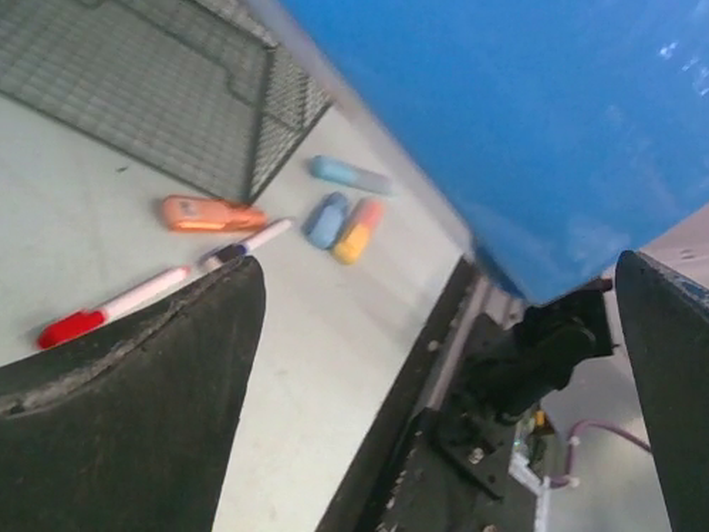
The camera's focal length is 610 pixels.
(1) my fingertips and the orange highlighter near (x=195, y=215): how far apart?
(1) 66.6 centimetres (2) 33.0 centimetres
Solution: 2
